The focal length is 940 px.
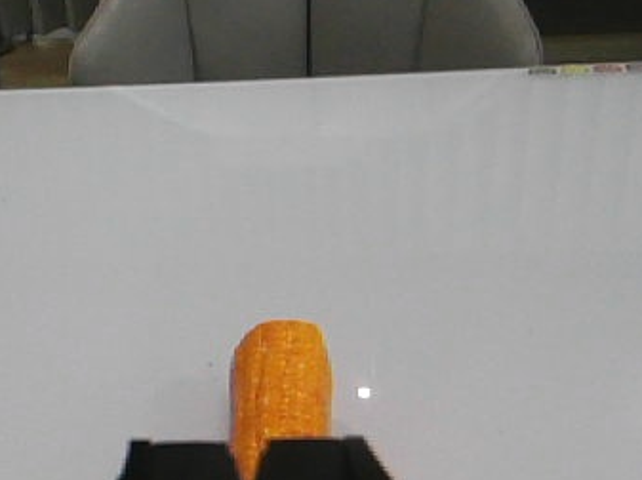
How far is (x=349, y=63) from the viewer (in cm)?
103.1

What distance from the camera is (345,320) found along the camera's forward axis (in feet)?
1.628

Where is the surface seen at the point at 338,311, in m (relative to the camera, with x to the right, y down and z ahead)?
(0.009, 0.038, 0.504)

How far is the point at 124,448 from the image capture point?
400 mm

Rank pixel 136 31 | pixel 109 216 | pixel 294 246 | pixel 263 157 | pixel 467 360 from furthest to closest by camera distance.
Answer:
pixel 136 31 → pixel 263 157 → pixel 109 216 → pixel 294 246 → pixel 467 360

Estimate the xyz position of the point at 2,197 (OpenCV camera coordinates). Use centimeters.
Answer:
(-22.7, -3.1, 65.3)

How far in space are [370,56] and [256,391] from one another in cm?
71.1

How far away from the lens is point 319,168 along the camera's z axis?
0.689 m

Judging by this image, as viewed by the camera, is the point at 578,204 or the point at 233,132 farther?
the point at 233,132

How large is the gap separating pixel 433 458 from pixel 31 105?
58.1cm

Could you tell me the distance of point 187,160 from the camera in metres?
0.707

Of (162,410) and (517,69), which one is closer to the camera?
(162,410)

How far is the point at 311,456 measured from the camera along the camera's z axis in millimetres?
117

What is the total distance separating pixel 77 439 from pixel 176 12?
0.683m

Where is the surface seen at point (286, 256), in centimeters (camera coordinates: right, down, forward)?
(-2.1, 1.0, 56.2)

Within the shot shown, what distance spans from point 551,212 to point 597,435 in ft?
0.743

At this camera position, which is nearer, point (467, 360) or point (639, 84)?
point (467, 360)

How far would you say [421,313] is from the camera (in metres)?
0.501

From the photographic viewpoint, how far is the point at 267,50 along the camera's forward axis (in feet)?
3.389

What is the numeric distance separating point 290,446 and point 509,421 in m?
0.318

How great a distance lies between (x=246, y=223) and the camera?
60.4cm

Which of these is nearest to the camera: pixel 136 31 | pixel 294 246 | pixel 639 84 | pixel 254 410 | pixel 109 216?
pixel 254 410

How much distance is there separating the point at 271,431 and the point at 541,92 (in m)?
0.564
